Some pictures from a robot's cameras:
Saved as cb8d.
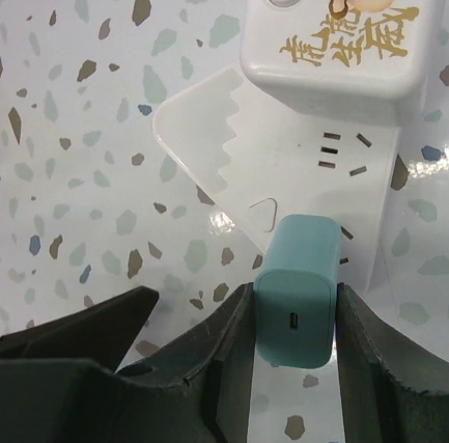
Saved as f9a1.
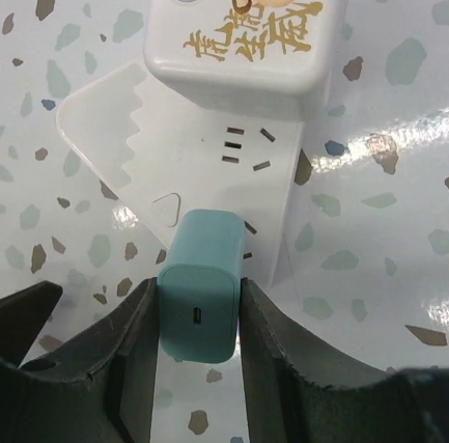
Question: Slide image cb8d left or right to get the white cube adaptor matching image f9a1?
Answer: Left.

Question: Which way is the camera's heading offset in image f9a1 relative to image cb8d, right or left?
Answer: Right.

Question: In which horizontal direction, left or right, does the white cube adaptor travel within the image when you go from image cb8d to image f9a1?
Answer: Left.

